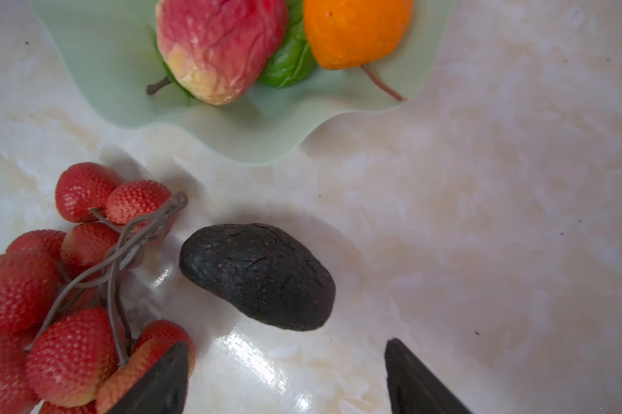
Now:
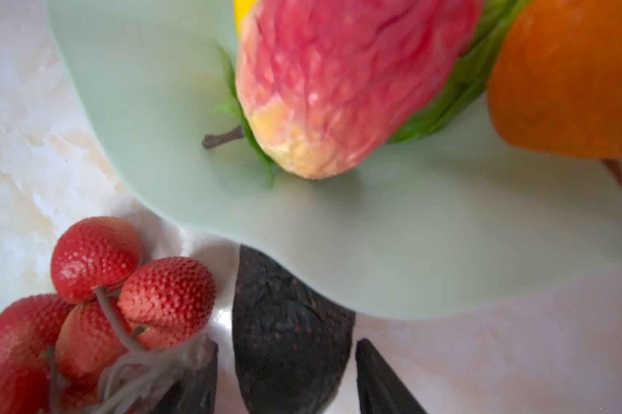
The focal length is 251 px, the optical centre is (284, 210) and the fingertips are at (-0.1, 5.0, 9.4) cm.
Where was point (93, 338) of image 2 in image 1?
[93, 240]
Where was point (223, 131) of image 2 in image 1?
[157, 81]
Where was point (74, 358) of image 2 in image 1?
[79, 251]
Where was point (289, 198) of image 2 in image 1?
[203, 115]
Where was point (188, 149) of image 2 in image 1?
[137, 96]
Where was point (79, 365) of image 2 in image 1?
[83, 256]
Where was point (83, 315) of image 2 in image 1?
[82, 228]
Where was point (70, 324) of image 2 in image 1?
[74, 233]
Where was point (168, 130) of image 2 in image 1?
[121, 81]
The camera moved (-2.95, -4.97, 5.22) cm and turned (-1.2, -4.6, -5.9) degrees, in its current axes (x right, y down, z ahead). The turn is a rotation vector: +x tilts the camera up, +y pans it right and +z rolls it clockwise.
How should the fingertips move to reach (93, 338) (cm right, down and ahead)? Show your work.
In image 1: (93, 240)
Lens distortion: small
With the camera's turn undone = (93, 240) rotated by (1.2, 4.6, 5.9) degrees = (122, 216)
Disparity in y = 216 - 338 = -122 px
Pixels from centre = 216 - 210 = 6 px
Depth = (focal length * move down - pixels from centre * move ahead) / disparity = (251 * (-4.97) - 6 * 5.22) / (-122) = (-1247.47 - 31.32) / (-122) = -1278.79 / (-122) = 10.5 cm
Right of the camera: about -8.0 cm
Down from the camera: about 5.0 cm
Offset = (right, down, depth) - fingertips = (-8.0, 5.0, 10.5) - (-0.1, 5.0, 9.4) = (-7.9, 0.0, 1.1) cm
Would the fingertips close on that exact spot? no
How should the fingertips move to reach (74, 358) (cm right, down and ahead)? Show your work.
In image 1: (79, 251)
Lens distortion: small
With the camera's turn undone = (79, 251) rotated by (1.2, 4.6, 5.9) degrees = (108, 224)
Disparity in y = 224 - 358 = -134 px
Pixels from centre = 224 - 210 = 14 px
Depth = (focal length * move down - pixels from centre * move ahead) / disparity = (251 * (-4.97) - 14 * 5.22) / (-134) = (-1247.47 - 73.08) / (-134) = -1320.55 / (-134) = 9.9 cm
Right of the camera: about -8.3 cm
Down from the camera: about 5.5 cm
Offset = (right, down, depth) - fingertips = (-8.3, 5.5, 9.9) - (-0.1, 5.0, 9.4) = (-8.2, 0.5, 0.5) cm
Would the fingertips close on that exact spot? no
